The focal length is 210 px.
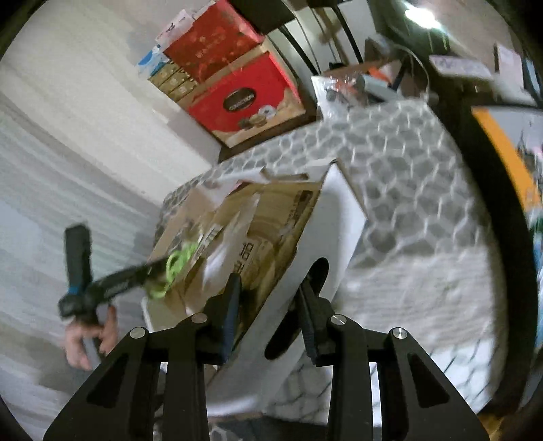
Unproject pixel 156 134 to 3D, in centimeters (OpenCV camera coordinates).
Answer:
(-33.2, -27.2, 52.2)

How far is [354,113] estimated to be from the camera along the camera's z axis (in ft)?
0.880

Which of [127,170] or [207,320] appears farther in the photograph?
[127,170]

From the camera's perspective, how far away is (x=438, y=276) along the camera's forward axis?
138 millimetres

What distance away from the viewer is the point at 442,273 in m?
0.137

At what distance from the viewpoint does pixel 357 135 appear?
252 mm

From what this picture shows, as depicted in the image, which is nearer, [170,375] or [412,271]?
[170,375]

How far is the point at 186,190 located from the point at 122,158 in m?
0.227

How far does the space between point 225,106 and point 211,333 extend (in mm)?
674

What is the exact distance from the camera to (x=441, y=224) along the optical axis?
0.153 meters

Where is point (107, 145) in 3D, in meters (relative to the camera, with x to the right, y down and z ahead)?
(-0.414, -0.206, 0.396)

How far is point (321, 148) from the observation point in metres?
0.277

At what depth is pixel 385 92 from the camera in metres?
0.416

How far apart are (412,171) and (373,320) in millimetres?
168

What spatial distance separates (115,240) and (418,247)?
0.693 metres

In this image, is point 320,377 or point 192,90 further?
point 192,90

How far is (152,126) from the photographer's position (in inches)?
20.03
